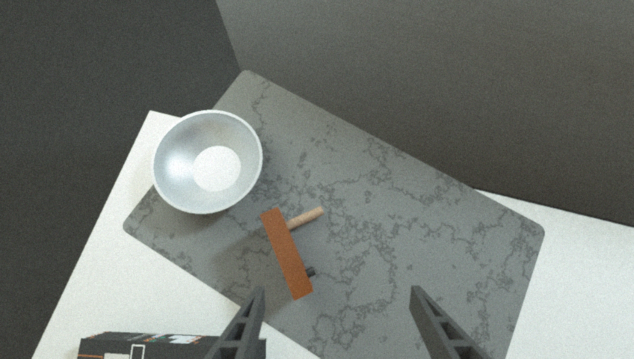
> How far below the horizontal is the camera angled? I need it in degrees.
74
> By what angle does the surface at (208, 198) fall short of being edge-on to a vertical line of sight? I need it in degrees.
56
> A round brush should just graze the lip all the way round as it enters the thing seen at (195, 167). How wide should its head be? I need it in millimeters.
168
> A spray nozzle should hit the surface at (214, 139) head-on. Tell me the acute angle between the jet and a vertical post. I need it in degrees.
32
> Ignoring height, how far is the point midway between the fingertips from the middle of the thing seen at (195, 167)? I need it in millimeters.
243
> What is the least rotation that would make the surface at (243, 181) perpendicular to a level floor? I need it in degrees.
55
